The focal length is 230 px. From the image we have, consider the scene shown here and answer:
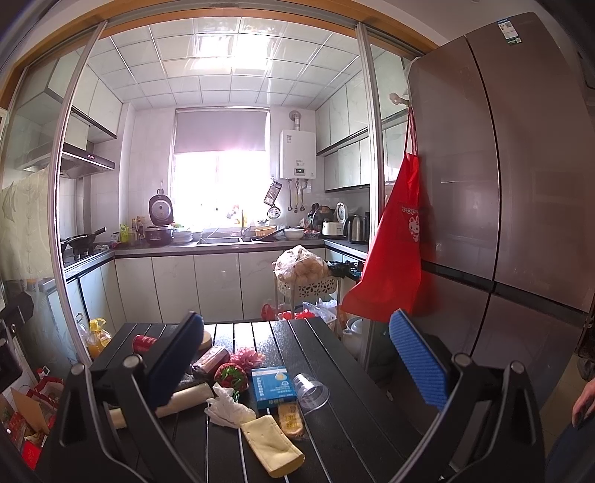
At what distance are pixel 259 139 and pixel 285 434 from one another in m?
2.841

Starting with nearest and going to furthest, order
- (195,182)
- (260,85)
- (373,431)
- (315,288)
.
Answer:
(373,431) → (315,288) → (260,85) → (195,182)

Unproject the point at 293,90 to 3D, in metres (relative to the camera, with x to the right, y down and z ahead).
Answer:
(-0.043, -1.767, 2.120)

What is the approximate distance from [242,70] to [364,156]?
1.436m

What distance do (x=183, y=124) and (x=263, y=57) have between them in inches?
53.74

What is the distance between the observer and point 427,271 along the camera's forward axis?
0.937 metres

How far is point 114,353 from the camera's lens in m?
0.494

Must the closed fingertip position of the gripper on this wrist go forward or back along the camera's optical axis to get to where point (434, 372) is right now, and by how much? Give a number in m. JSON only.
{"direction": "back", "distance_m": 0.059}

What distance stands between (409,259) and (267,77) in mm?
2123

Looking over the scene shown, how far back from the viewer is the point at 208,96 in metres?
2.088

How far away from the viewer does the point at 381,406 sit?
38.5 centimetres

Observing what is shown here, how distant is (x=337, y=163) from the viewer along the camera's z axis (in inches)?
95.63

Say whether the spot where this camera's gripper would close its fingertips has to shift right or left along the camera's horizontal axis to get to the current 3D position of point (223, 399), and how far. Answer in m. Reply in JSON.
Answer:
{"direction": "left", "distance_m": 0.143}

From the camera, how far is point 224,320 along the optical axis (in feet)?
7.002

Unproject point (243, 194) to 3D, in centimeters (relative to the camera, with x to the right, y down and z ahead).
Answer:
(-61.5, -64.8, 257.8)

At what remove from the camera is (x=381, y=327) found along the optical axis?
3.827 feet

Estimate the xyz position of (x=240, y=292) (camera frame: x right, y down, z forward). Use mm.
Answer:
(-535, 406, 2142)

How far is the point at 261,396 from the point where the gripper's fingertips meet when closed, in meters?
0.385

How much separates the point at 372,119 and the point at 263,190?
1.830 meters

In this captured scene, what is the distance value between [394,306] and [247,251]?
1478 millimetres

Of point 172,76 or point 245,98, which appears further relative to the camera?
point 245,98

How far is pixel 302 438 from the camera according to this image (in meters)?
0.319

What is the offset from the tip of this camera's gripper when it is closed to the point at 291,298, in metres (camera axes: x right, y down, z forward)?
(-0.032, 0.226, 1.127)

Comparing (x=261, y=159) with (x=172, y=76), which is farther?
(x=261, y=159)

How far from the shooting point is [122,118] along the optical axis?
178.5 centimetres

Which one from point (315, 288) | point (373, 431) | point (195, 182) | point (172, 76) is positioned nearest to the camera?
point (373, 431)

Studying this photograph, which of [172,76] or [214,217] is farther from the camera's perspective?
[214,217]
